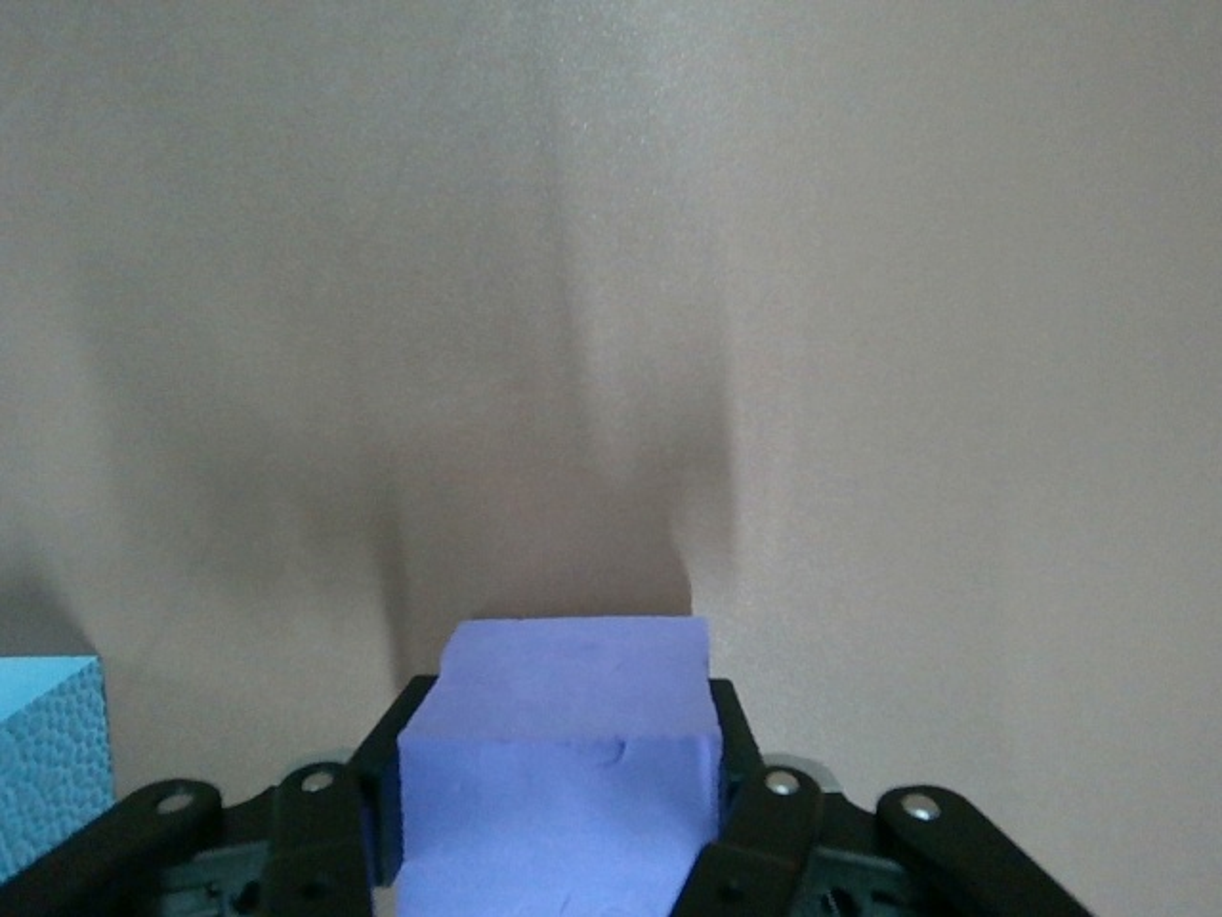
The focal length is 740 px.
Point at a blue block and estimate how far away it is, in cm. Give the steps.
Position in the image: (562, 744)
Edge pixels: (401, 767), (718, 767)
Size in the image = 718 − 401 = 317 px
Actual size ≈ 5.4 cm
Depth = focal length × actual size / size in the image = 740 × 5.4 / 317 = 12.6 cm
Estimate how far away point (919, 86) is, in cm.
17.3
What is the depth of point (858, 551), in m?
0.19
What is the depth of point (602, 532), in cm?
18.1
